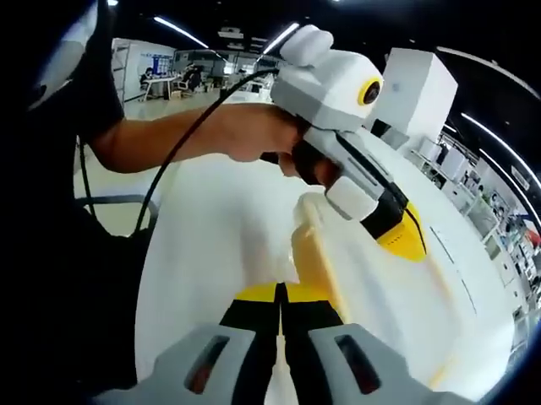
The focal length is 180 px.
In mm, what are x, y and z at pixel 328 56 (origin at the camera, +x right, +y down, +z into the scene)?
(33, -103, 88)

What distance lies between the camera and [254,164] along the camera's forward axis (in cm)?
34.7

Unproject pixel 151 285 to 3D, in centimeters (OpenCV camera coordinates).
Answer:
(-12.6, 7.8, 12.8)

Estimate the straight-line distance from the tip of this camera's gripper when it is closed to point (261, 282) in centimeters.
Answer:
5.7

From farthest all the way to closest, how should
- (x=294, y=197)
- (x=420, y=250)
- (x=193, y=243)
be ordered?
(x=294, y=197) > (x=193, y=243) > (x=420, y=250)

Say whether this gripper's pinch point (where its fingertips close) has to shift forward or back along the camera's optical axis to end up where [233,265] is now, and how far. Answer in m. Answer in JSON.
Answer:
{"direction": "forward", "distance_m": 0.049}

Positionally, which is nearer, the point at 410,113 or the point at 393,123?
the point at 410,113

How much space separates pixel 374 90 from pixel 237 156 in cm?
12.9

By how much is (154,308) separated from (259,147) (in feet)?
0.580

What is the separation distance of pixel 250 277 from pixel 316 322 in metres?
0.118

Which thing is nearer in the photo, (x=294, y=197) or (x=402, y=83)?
(x=294, y=197)

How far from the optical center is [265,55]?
13.261ft

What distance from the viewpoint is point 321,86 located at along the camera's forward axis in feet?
0.304

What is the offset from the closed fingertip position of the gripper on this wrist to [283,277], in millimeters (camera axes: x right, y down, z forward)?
(-8, 21, 53)

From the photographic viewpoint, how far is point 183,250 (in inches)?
6.70

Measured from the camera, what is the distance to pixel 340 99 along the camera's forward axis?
97 mm

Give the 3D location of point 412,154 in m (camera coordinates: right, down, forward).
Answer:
(2.312, -0.891, 2.394)

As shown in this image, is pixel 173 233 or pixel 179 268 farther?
pixel 173 233

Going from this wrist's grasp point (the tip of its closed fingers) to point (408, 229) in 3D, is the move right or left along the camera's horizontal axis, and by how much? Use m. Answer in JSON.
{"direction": "right", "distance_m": 0.076}

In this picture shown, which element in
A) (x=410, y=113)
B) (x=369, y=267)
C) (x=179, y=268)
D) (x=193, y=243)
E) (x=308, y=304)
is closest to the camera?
(x=308, y=304)

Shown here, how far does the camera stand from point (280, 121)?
4.96 inches

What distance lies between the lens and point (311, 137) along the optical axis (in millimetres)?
116

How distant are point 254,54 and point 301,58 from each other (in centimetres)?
611.6

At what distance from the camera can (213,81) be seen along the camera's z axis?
4.425 m

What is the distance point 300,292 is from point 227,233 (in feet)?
0.448

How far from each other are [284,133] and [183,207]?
170mm

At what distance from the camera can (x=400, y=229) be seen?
102mm
